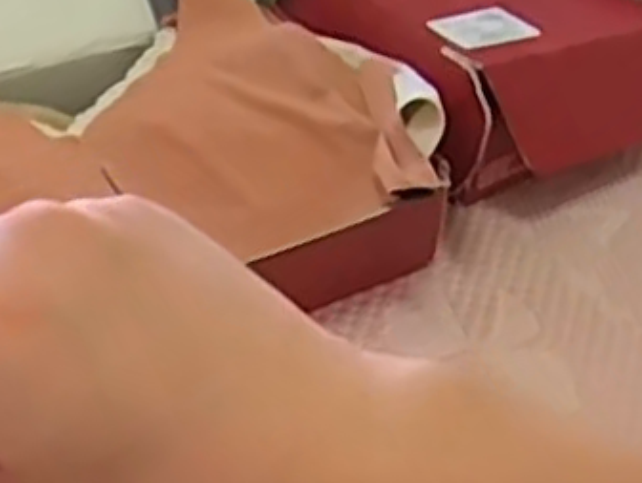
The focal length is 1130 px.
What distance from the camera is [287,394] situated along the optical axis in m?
0.255

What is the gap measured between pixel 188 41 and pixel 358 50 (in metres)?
0.108

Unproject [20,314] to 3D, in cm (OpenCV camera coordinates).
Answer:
(-6.3, 1.5, 24.1)

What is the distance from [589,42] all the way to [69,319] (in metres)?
0.594

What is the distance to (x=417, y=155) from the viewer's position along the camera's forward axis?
0.660 meters

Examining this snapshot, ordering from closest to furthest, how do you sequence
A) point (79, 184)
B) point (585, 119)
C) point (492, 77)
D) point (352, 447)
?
point (352, 447), point (79, 184), point (492, 77), point (585, 119)

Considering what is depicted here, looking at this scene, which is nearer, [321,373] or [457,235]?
[321,373]

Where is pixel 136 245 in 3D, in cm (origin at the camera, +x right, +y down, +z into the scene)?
(-4.2, 0.1, 26.3)

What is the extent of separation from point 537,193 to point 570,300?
3.93 inches

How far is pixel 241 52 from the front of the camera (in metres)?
0.712

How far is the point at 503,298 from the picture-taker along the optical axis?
0.714 meters

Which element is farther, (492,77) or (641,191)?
(641,191)

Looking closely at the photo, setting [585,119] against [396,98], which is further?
[585,119]

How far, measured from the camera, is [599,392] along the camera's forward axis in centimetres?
64.7

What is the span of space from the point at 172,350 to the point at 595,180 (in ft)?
2.000

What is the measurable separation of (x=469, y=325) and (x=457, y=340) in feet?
0.051

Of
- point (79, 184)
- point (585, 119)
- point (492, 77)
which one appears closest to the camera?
point (79, 184)

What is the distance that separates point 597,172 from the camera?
81.4cm

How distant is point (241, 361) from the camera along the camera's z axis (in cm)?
25.5

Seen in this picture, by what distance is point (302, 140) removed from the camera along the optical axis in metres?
0.671

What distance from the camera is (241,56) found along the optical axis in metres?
0.710

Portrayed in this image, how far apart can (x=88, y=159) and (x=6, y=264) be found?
0.431m

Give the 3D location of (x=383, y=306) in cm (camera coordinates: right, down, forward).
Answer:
(3.9, 4.1, 70.5)
